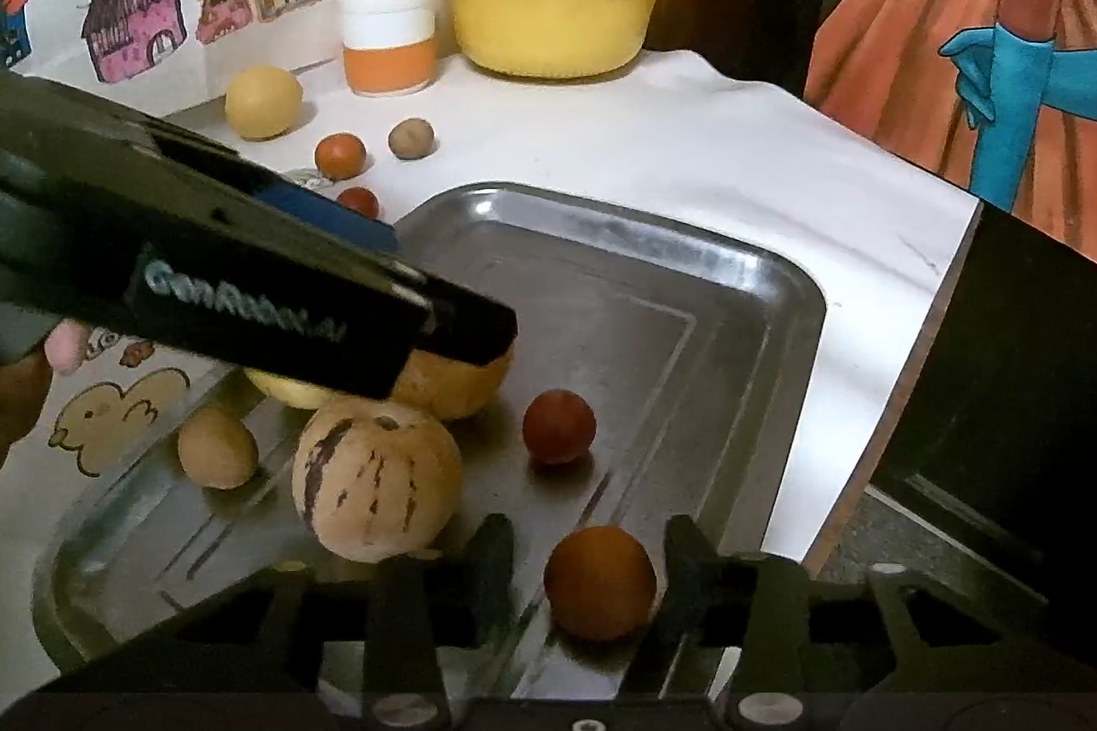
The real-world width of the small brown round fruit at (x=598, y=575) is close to 2.7 centimetres.
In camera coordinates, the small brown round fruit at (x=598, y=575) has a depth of 14.5 centimetres.
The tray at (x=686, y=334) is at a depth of 26.3 centimetres.
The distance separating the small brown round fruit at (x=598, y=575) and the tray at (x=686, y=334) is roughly 14.1 centimetres.
